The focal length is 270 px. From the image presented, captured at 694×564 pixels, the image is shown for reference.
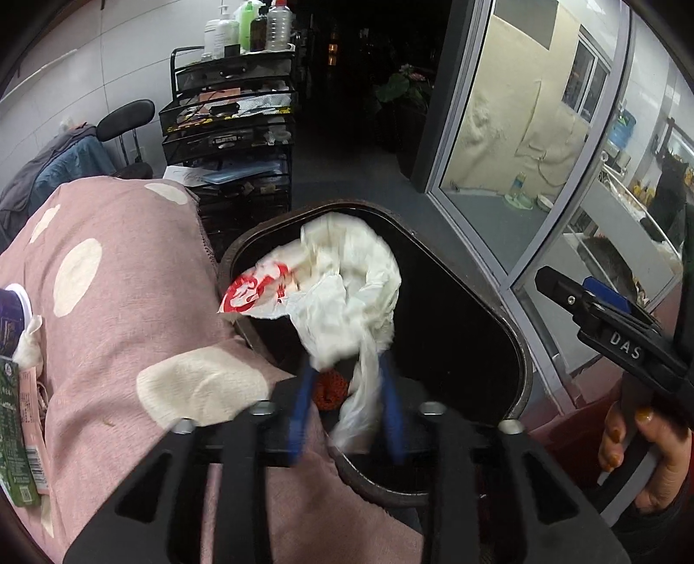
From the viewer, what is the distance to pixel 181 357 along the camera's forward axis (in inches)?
4.28

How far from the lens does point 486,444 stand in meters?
0.063

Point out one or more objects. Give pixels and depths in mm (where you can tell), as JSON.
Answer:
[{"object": "dark trash bin", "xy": [516, 347], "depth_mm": 219}, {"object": "glass door", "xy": [542, 152]}, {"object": "red logo", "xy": [248, 287]}, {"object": "green carton", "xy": [18, 434]}, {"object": "black wire cart", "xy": [230, 143]}, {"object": "purple can", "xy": [11, 304]}]

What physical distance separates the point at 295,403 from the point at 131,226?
218 millimetres

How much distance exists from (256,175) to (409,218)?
0.967 m

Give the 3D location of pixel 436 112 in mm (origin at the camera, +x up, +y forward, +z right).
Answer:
(1000, 1192, 493)

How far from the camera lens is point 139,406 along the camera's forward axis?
0.083 metres

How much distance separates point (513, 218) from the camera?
1522mm

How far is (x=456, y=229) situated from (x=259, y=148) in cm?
115.9

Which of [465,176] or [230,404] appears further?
[465,176]

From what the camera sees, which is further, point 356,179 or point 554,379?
point 356,179

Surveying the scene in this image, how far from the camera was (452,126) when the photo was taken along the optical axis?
1.185 m

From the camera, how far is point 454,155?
134.4 cm

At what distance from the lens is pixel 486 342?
25.5cm

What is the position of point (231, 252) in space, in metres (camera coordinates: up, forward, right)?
(0.037, 0.236, -0.112)

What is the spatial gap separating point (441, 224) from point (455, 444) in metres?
1.493

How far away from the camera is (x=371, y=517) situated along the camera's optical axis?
0.116 meters

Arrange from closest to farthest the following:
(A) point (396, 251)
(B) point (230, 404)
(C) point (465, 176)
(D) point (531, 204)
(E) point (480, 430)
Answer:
1. (E) point (480, 430)
2. (B) point (230, 404)
3. (A) point (396, 251)
4. (C) point (465, 176)
5. (D) point (531, 204)
